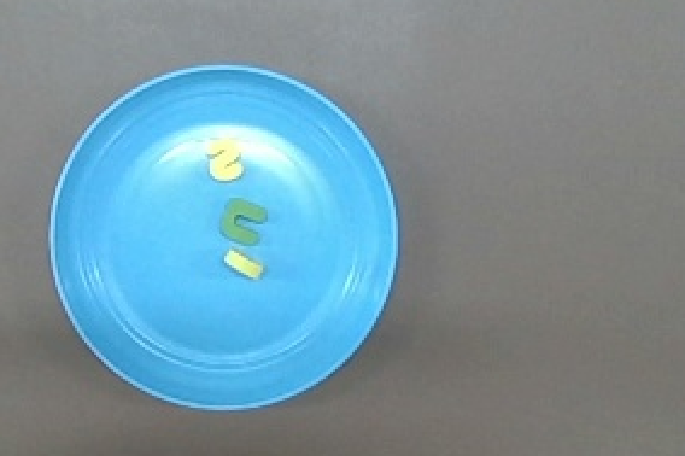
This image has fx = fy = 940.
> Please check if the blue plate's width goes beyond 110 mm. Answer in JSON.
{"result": true}
